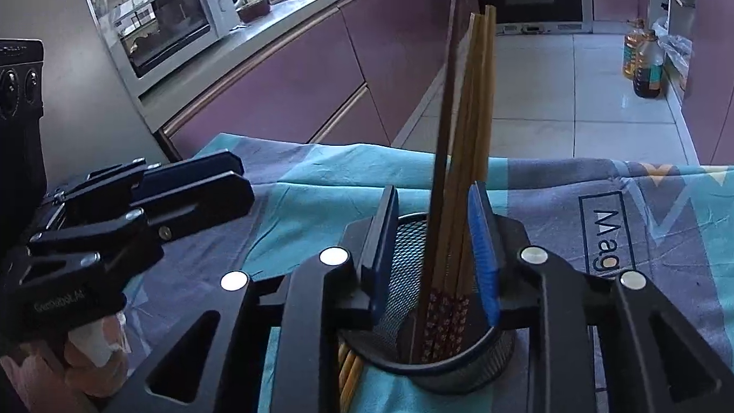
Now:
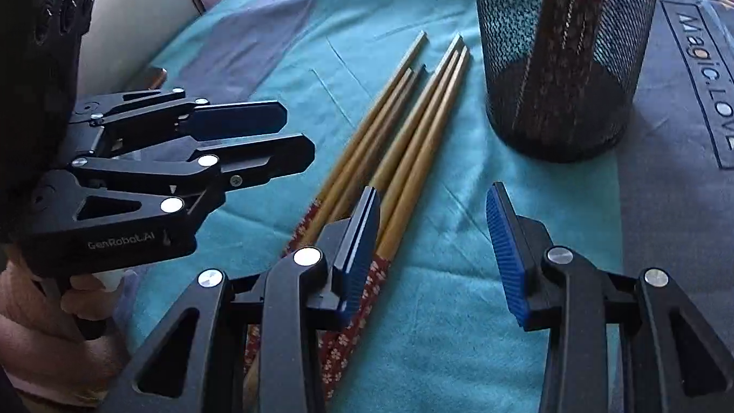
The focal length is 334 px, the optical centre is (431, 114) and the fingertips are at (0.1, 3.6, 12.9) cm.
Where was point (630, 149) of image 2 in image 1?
[507, 384]
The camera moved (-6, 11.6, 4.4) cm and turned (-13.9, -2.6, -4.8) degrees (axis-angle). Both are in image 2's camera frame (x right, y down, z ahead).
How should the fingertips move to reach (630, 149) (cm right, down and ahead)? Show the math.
Match in image 1: (507, 384)
Lens distortion: too large to triangulate
Depth ≈ 14.9 cm
Right of the camera ≈ 10.3 cm
Down from the camera ≈ 1.8 cm
Offset = (right, down, depth) − fingertips = (10.3, 1.8, 14.9) − (0.1, 3.6, 12.9) = (10.2, -1.8, 2.0) cm
Between the fingers? no
